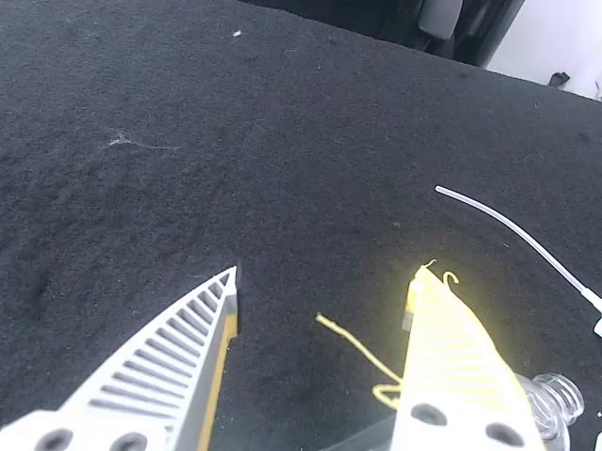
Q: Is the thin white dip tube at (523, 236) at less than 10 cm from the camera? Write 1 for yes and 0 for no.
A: 0
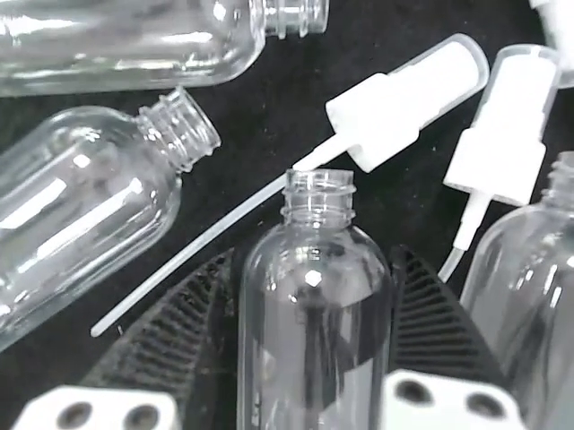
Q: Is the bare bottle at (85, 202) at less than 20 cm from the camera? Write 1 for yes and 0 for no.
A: 1
